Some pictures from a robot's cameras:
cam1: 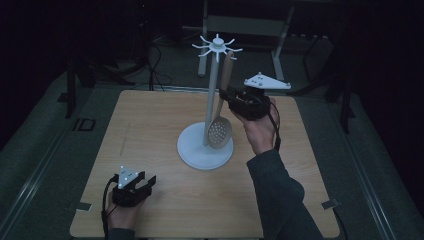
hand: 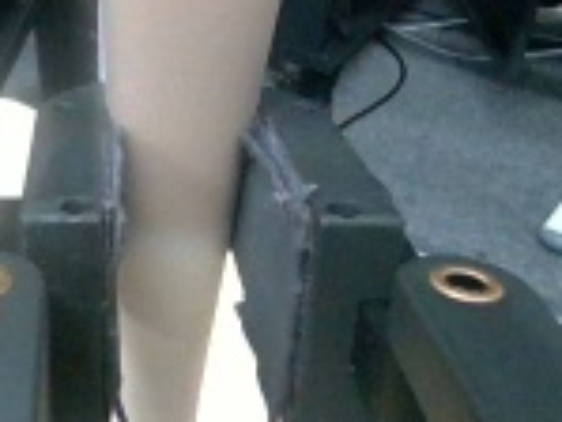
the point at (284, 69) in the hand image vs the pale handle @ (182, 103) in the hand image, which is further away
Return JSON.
{"value": "point at (284, 69) in the hand image"}
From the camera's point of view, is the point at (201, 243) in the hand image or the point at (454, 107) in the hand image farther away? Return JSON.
{"value": "point at (454, 107) in the hand image"}
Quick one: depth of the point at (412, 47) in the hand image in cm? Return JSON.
{"value_cm": 199.0}
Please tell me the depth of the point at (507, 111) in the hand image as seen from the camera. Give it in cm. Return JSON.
{"value_cm": 179.5}
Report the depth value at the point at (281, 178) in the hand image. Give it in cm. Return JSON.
{"value_cm": 8.6}
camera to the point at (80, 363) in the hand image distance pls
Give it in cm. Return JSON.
{"value_cm": 7.9}
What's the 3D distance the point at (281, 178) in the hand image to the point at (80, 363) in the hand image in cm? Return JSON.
{"value_cm": 2.7}
